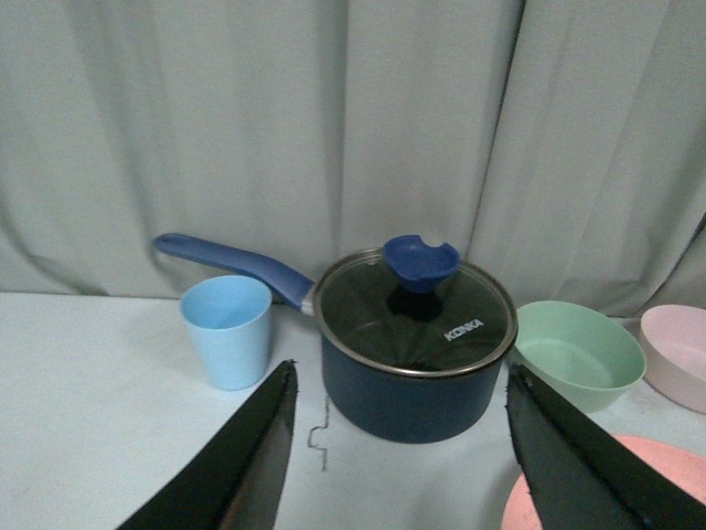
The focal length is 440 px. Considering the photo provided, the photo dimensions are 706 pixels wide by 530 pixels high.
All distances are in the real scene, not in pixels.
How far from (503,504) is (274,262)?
27.4cm

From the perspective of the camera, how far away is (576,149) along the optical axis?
0.366 metres

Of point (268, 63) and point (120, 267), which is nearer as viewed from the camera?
point (268, 63)

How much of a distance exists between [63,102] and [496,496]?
455mm

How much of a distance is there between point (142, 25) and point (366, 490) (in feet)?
1.274

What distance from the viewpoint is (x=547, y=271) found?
17.86 inches

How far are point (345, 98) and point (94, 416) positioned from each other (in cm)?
34.1

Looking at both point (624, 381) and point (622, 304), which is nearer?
point (624, 381)

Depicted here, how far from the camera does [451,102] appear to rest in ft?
1.157

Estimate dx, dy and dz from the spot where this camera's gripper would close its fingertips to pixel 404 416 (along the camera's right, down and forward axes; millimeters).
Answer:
(31, 90, 236)

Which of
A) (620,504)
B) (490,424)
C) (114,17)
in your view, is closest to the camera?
(620,504)

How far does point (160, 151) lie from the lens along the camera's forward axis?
389 mm

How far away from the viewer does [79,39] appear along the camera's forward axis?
1.056 feet

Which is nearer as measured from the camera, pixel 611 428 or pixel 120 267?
pixel 611 428

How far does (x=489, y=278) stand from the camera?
40.3cm

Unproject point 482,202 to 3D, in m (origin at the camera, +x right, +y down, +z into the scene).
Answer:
(0.120, -0.064, 0.406)

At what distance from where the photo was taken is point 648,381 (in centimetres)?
42.5

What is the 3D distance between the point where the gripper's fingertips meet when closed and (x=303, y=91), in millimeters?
300

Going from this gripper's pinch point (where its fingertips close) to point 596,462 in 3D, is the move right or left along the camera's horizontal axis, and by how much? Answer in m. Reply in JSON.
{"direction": "right", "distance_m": 0.030}

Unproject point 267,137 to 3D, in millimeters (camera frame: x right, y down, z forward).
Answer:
(-72, -113, 369)

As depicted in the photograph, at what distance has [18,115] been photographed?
37.0cm

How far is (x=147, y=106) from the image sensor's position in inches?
14.42

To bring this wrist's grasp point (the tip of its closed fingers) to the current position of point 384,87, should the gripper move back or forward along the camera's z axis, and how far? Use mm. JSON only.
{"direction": "forward", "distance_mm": 242}

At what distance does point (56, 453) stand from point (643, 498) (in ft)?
1.352

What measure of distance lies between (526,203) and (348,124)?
0.177m

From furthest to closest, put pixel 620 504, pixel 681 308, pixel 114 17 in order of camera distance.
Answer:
pixel 681 308 > pixel 114 17 > pixel 620 504

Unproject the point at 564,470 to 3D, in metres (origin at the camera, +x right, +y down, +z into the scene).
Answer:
(0.037, 0.035, 0.077)
